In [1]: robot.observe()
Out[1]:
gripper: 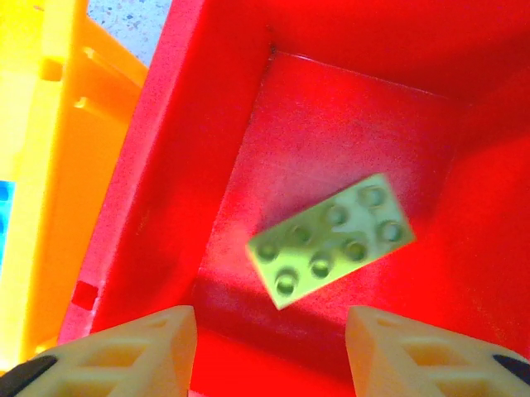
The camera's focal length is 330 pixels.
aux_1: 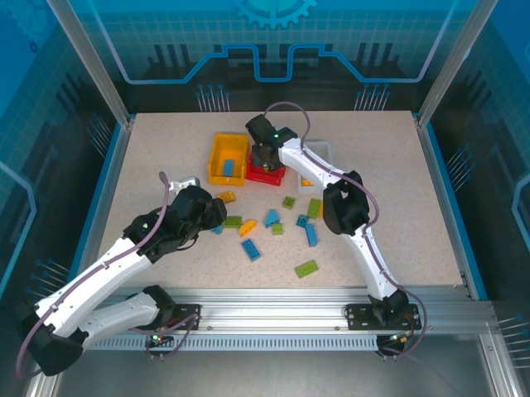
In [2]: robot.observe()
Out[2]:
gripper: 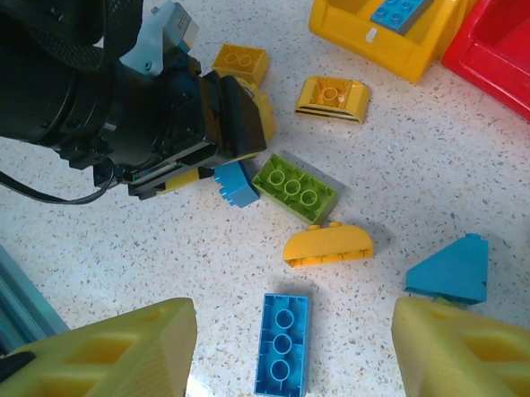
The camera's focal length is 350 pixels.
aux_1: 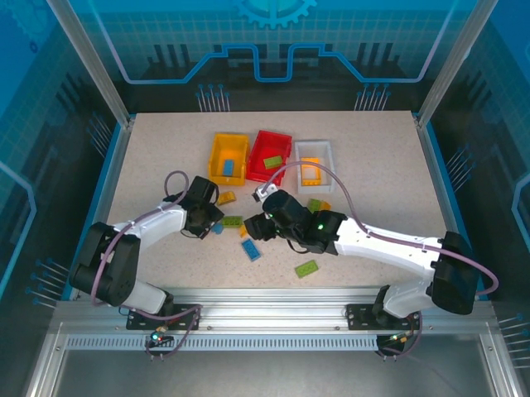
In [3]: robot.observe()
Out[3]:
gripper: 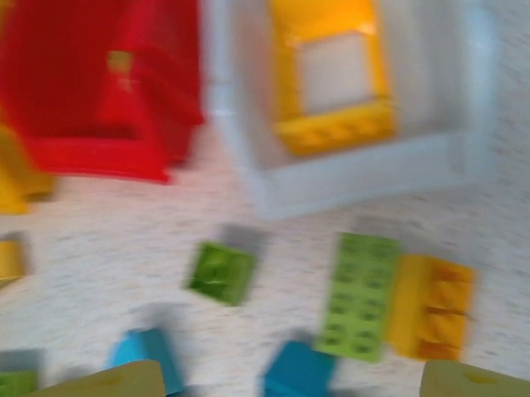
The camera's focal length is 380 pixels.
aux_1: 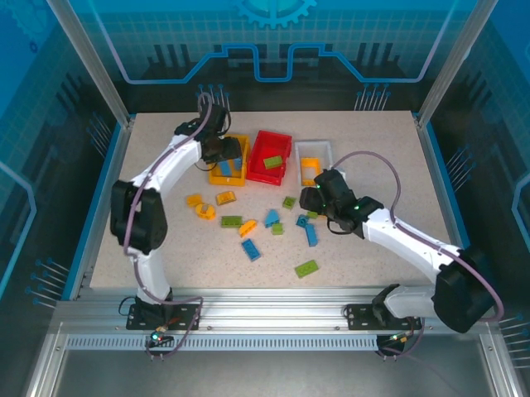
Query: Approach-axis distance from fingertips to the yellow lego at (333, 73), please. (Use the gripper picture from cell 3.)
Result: 8.0 inches
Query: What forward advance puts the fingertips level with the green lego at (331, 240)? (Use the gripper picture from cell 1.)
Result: 1.7 inches
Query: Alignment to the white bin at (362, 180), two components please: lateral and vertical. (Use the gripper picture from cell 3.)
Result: right by 1.4 inches and up by 0.5 inches
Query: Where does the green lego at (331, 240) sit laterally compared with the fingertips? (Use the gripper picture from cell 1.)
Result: right by 1.0 inches
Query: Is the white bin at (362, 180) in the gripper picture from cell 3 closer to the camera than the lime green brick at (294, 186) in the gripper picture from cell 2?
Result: yep
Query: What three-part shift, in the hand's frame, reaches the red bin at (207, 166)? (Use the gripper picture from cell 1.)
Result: left by 1.0 inches, up by 1.1 inches and forward by 2.0 inches
